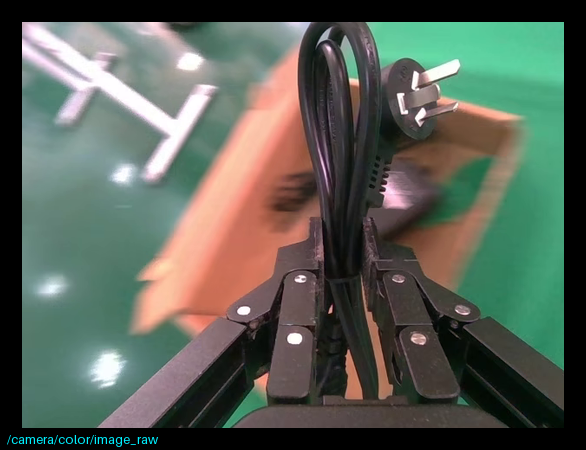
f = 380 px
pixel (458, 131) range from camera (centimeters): 30
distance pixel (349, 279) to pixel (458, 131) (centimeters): 21
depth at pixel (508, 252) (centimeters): 27
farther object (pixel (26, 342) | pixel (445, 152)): pixel (26, 342)
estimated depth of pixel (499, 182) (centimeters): 29
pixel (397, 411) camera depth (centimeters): 7
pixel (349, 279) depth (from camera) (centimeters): 16
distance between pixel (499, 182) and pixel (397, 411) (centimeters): 27
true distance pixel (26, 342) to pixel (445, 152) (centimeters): 55
